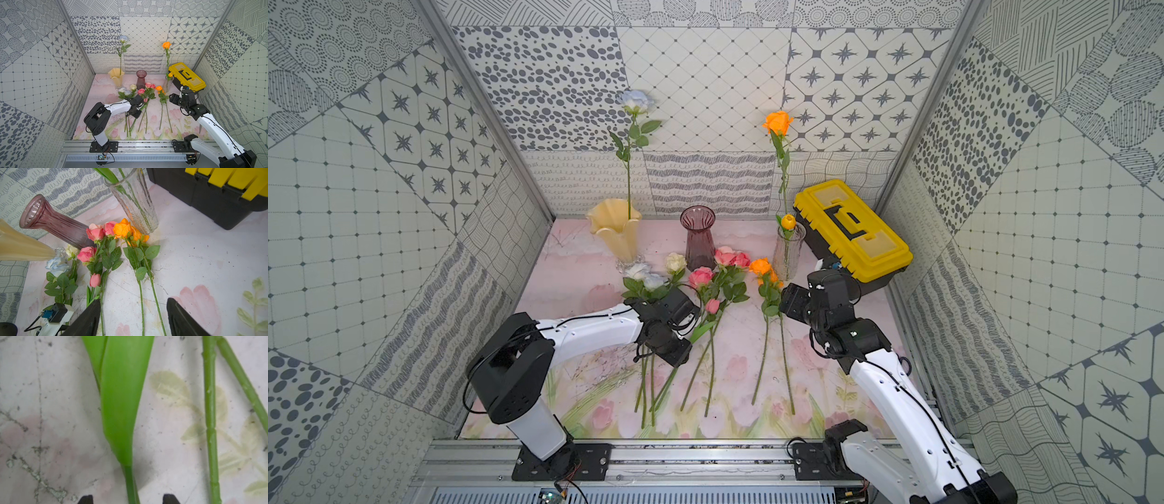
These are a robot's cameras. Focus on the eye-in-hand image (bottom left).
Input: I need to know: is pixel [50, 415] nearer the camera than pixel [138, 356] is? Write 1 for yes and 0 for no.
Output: 0
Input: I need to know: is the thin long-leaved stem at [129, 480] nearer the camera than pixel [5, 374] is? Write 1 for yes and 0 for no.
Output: 0
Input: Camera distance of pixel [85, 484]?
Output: 11.0 cm
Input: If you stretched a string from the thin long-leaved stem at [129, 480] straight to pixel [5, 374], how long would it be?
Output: 8.5 cm
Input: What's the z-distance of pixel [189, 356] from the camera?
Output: 9.4 cm
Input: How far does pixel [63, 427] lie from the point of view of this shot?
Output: 9.6 cm
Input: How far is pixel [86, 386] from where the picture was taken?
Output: 9.1 cm
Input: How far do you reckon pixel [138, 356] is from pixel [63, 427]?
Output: 5.6 cm
